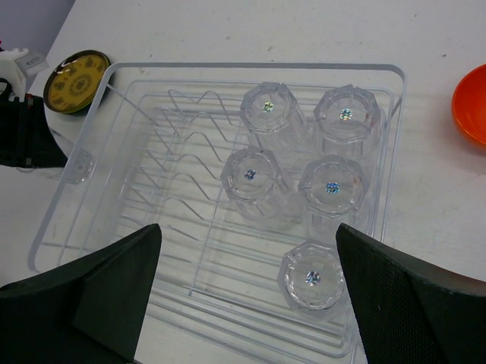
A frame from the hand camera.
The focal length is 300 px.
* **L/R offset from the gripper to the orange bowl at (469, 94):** right 25.4 cm
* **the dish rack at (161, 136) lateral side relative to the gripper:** left
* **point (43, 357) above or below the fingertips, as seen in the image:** below
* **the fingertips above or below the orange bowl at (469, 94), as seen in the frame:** below
